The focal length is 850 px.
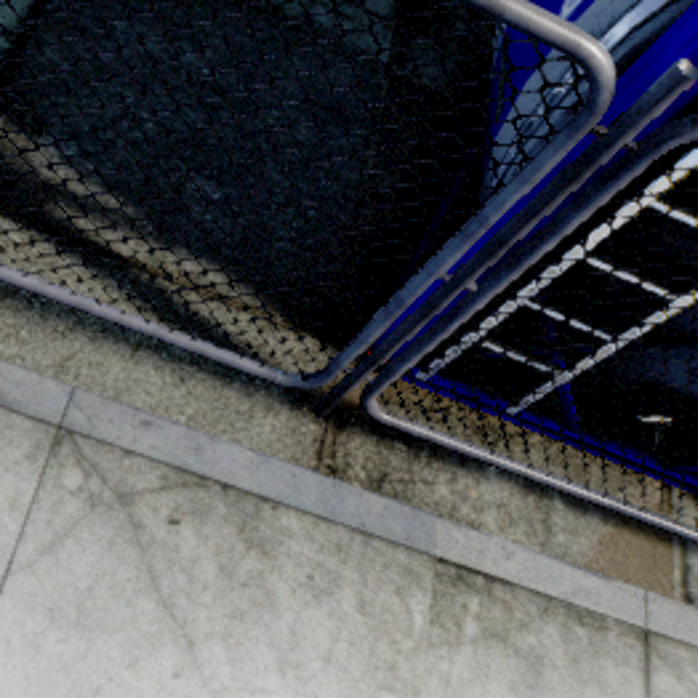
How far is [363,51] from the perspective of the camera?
210 inches

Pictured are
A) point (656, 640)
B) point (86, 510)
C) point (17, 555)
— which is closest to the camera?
point (17, 555)

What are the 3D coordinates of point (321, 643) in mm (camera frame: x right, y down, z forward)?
(-131, 1216, 3479)

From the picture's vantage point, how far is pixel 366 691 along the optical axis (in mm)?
3476

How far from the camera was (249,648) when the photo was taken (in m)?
3.33

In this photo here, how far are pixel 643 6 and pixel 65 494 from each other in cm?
275

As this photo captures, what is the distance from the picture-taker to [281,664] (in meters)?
3.36

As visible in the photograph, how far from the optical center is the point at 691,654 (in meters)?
4.33

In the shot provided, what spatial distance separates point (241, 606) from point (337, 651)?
1.47 feet

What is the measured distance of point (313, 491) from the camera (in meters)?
3.78

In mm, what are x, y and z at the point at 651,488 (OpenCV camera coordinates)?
(1567, 752, 4718)

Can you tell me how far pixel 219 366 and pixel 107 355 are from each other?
20.3 inches

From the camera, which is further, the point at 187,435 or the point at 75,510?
the point at 187,435

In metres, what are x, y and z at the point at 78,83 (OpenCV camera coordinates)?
(-1.39, -1.34, 4.23)

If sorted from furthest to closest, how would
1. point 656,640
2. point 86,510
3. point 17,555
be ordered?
point 656,640
point 86,510
point 17,555

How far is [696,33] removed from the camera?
103 inches

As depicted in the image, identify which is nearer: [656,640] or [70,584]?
[70,584]

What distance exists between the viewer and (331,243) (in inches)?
177

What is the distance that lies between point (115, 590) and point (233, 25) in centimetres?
329

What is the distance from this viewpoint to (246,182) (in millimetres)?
4426

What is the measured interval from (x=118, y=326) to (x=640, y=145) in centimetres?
225

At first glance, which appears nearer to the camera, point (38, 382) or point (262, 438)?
point (38, 382)

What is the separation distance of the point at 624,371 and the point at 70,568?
2684mm
